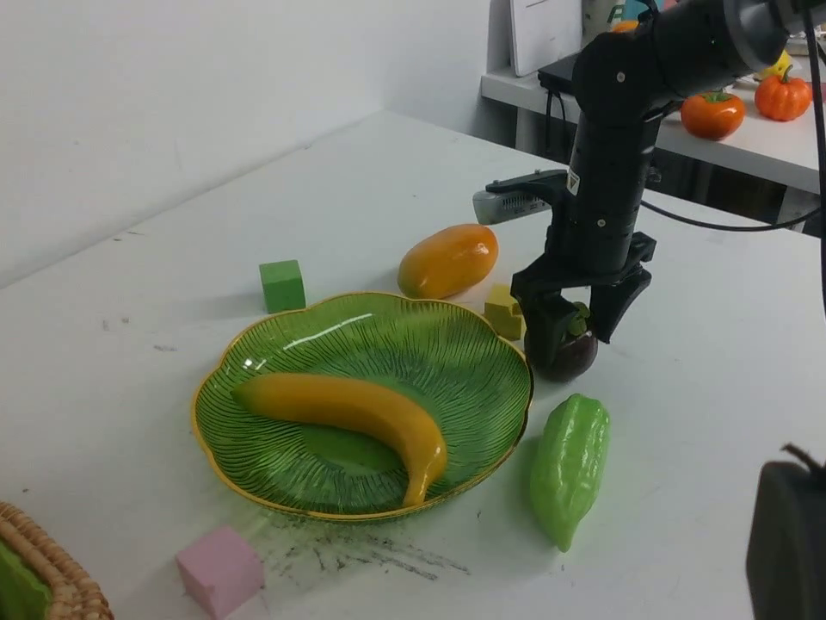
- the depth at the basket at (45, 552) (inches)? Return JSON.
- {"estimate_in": 13.7}
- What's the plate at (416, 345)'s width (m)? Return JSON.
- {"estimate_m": 0.227}
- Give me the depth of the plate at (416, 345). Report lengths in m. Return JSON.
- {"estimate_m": 0.610}
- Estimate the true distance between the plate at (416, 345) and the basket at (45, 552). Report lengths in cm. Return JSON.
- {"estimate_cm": 30.6}
